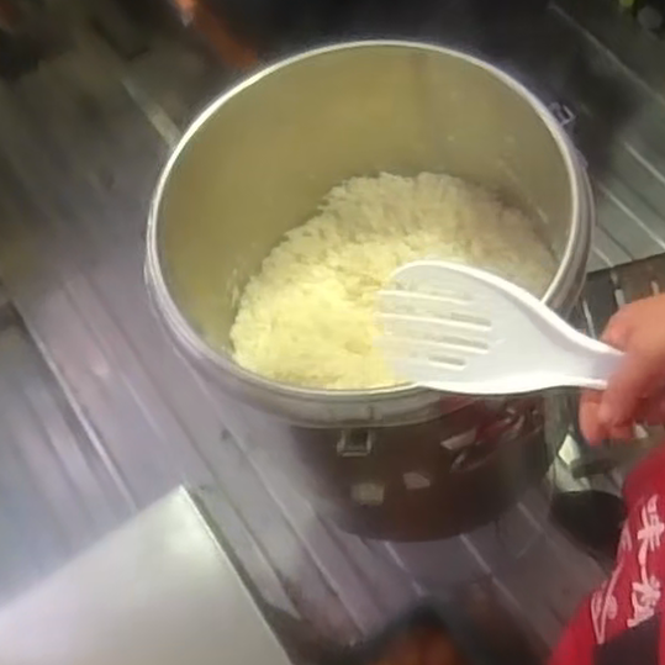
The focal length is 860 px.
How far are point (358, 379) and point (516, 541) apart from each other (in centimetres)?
63.6

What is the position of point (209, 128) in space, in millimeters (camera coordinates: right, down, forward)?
(-109, -187, 807)

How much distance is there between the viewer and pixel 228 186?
0.883 meters

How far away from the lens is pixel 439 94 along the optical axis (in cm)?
84.5

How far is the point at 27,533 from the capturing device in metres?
1.733

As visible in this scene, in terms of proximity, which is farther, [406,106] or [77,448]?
[77,448]

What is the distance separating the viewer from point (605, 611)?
0.533 m

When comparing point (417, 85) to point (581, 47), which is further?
point (581, 47)

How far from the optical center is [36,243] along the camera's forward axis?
5.776 ft

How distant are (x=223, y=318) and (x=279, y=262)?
10.9 centimetres

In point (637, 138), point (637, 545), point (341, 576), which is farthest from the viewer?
point (637, 138)

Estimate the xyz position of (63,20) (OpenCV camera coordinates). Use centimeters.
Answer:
(-61.9, -73.6, 211.4)

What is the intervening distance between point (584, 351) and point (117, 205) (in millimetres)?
1393

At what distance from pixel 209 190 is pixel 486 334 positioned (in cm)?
40.3

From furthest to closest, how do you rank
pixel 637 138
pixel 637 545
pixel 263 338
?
pixel 637 138, pixel 263 338, pixel 637 545

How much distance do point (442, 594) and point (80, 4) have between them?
159.5 cm

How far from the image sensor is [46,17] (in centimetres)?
208.9

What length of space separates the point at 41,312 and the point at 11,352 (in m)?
0.102

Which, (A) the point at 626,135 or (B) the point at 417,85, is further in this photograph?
(A) the point at 626,135

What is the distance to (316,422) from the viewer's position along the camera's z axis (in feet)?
2.164

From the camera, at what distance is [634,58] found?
5.736 feet

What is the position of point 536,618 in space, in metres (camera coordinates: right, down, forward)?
(0.320, 0.446, 1.336)

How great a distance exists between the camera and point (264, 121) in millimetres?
844
